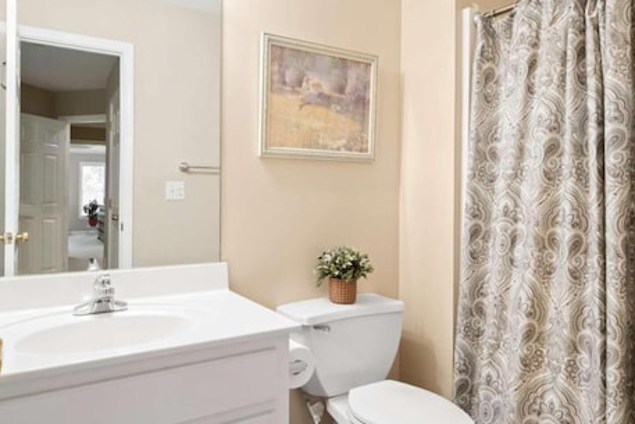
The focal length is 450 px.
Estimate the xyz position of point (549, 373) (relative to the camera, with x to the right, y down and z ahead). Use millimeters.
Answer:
(801, 556, 1556)

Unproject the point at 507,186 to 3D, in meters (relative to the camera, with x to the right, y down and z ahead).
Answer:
(0.72, -0.09, 1.69)

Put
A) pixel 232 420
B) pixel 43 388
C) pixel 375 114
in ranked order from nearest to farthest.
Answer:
pixel 43 388
pixel 232 420
pixel 375 114

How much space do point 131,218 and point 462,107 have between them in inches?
54.0

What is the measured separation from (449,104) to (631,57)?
655 mm

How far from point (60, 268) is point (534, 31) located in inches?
72.5

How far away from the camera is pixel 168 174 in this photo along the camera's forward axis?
1626 millimetres

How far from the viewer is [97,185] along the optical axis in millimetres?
1544

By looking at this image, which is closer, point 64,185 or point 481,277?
point 64,185

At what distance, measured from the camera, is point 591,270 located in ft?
4.65

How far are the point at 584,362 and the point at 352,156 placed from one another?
1155 millimetres

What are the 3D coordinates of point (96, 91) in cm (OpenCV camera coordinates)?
(-75, -41, 151)

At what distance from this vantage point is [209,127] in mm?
1685

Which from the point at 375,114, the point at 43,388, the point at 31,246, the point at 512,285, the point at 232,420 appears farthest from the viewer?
the point at 375,114

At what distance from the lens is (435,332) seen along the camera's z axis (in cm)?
198

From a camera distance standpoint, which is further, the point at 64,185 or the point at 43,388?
the point at 64,185

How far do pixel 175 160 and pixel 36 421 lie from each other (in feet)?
3.07

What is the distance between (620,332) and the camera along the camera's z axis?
4.37 ft

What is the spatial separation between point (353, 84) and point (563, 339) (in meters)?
1.29

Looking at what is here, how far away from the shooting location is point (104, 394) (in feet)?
3.32

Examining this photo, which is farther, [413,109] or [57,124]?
[413,109]

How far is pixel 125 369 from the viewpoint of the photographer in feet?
3.39

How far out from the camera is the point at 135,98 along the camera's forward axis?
5.14ft
